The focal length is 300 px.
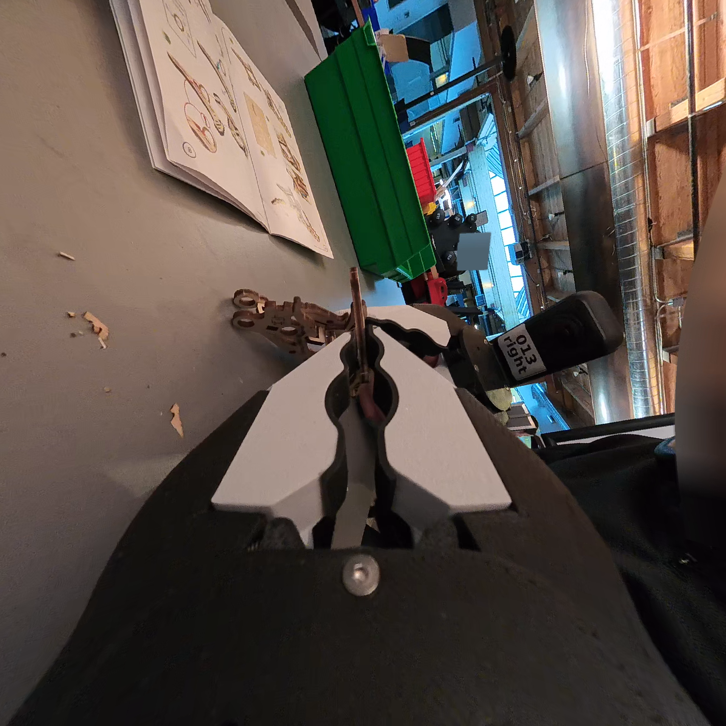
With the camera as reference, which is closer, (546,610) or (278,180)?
(546,610)

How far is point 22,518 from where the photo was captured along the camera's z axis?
72 mm

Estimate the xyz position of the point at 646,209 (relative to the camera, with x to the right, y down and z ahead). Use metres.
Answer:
(2.805, -1.524, 3.019)

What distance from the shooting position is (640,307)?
3358 mm

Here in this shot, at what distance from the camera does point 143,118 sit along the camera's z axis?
0.134 metres

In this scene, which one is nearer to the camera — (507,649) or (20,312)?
(507,649)

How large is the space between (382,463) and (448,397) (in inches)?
1.26

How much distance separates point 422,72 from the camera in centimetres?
490.0

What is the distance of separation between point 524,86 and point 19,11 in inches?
278.62

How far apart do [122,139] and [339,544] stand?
237 mm

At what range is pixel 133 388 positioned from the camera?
0.337 ft

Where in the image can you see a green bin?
(365, 157)

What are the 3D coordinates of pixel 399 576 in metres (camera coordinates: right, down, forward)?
(0.006, 0.034, 0.049)

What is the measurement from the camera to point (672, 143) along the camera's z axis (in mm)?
2982

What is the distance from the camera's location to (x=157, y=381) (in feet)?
0.366

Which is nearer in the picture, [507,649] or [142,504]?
[507,649]

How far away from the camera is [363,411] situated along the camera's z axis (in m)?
0.291

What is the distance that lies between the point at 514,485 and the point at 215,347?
0.432 feet
